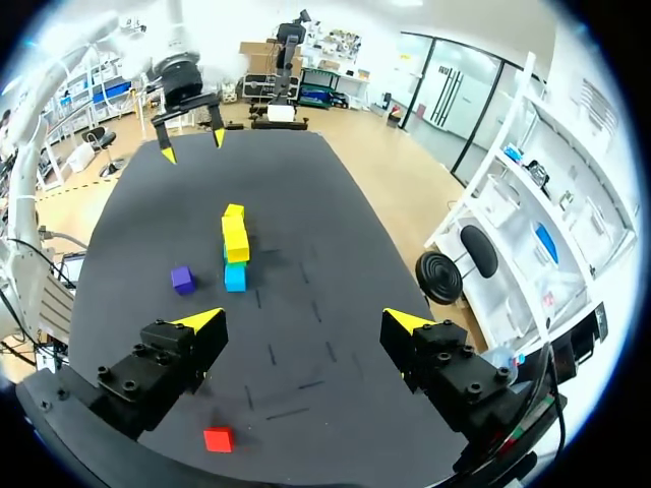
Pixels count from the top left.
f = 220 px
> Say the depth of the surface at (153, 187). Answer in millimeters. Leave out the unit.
419
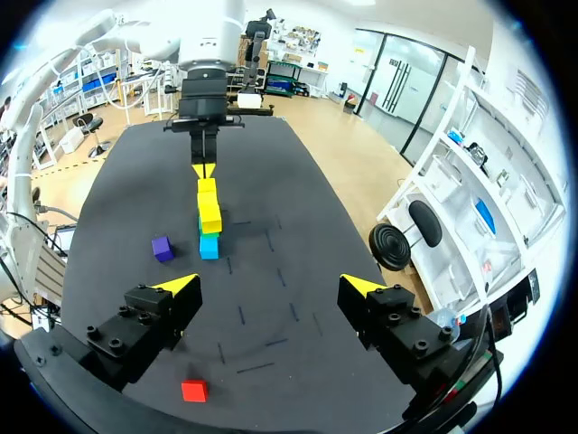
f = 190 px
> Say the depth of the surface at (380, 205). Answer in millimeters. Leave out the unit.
1730
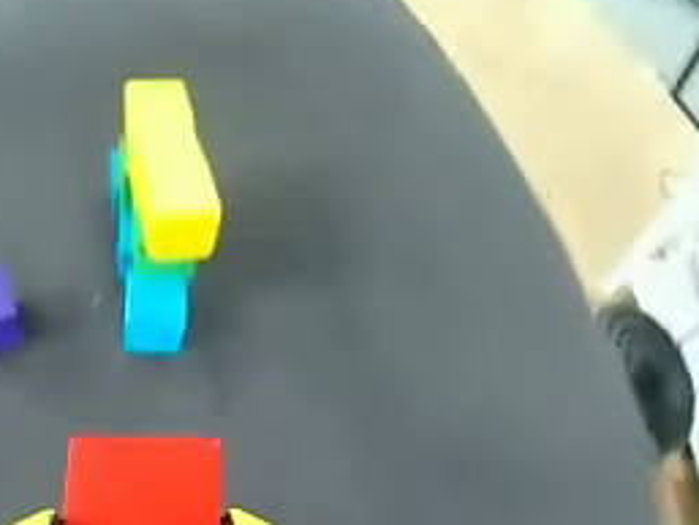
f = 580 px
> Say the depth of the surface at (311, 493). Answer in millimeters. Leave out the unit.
266
